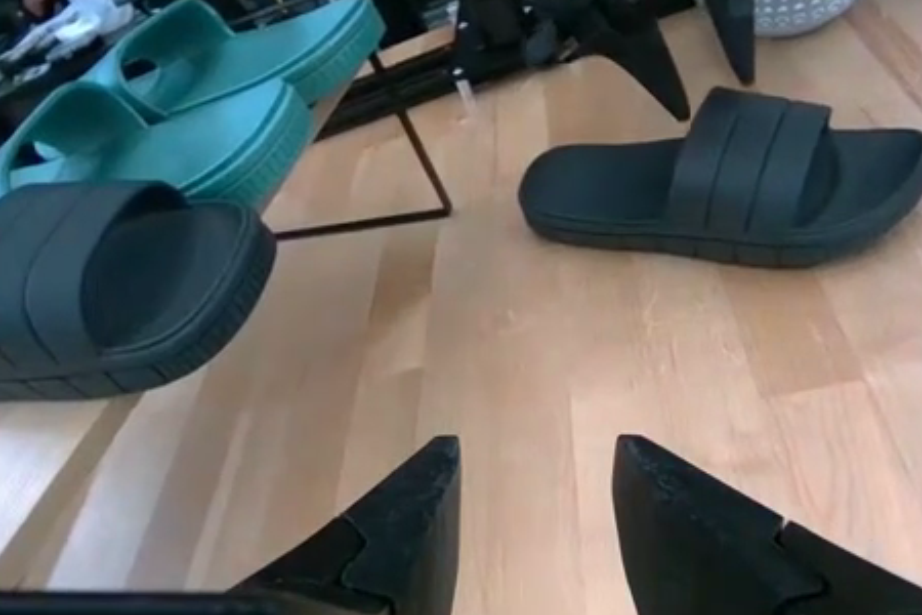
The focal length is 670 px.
If a pointer landed on the strap at (755, 134) when it was meant for the black slide at (85, 296), which direction would correct it, left or right?
left
Would moving the strap at (755, 134) leftward in the camera view bring it horizontally closer to the black slide at (85, 296)?
yes
